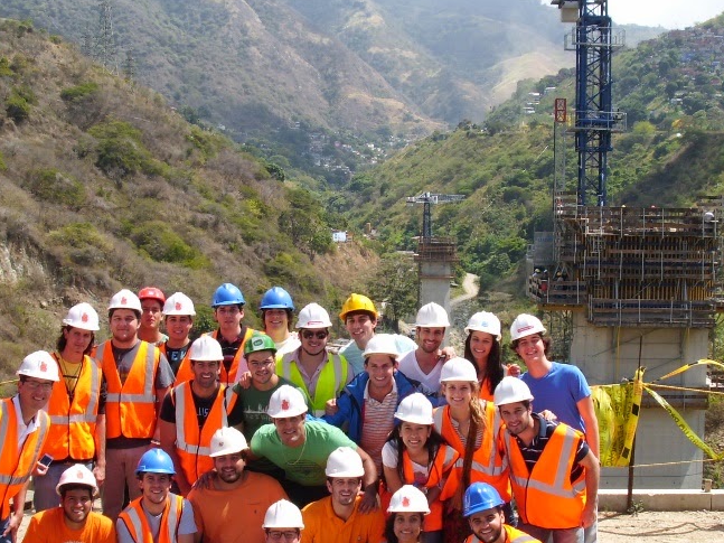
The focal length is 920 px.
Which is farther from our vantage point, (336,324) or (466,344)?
(336,324)

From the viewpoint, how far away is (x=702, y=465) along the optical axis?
21262mm

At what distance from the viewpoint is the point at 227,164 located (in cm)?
5021

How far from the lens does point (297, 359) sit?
17.8ft

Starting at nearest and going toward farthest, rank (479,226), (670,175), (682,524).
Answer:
1. (682,524)
2. (670,175)
3. (479,226)

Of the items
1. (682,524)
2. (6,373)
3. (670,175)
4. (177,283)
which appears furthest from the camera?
(670,175)

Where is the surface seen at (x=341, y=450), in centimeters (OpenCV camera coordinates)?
(-10, 89, 458)

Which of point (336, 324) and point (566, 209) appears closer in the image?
point (566, 209)

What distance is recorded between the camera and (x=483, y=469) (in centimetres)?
481

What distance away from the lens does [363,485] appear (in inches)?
191

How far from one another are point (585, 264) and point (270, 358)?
17974 millimetres

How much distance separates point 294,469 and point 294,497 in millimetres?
220

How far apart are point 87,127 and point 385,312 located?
2005 centimetres

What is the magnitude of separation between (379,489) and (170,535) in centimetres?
112

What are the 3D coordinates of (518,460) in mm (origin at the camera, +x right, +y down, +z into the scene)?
(825, 996, 4794)

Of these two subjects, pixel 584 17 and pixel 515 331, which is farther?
pixel 584 17

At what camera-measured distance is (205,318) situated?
103 ft

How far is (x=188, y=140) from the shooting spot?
160 ft

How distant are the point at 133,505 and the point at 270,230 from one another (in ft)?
138

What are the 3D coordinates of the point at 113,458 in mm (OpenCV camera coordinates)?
(-1471, 1110, 5503)

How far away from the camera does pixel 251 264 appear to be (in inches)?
1658

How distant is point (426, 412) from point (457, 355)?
555mm

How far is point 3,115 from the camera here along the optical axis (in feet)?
124
